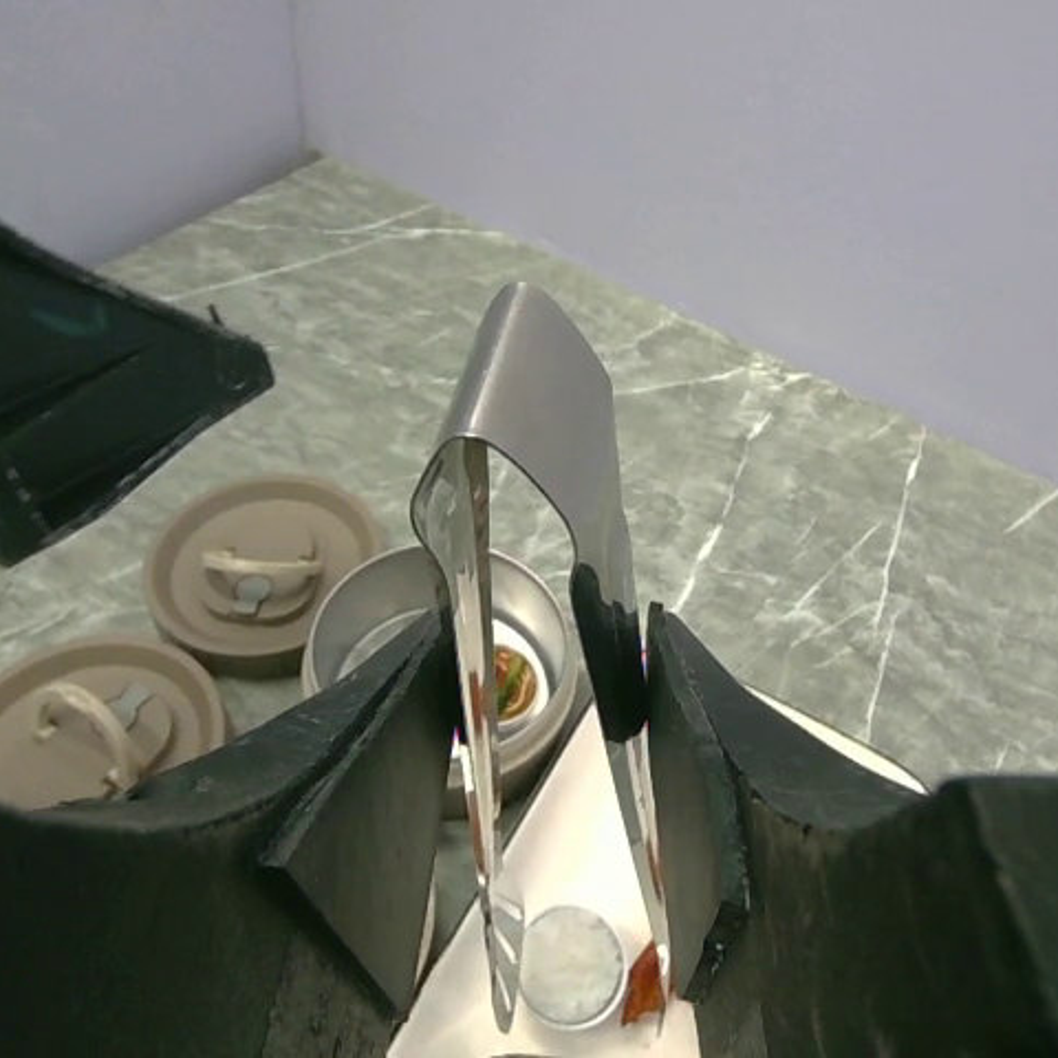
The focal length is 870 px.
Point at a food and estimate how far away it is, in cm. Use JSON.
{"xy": [514, 677], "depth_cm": 38.5}
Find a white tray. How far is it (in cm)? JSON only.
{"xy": [569, 854], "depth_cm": 34.4}
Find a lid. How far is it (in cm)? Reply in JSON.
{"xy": [245, 563], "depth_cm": 39.9}
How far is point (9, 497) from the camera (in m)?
0.176
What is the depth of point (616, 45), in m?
0.556
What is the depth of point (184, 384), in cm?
21.6
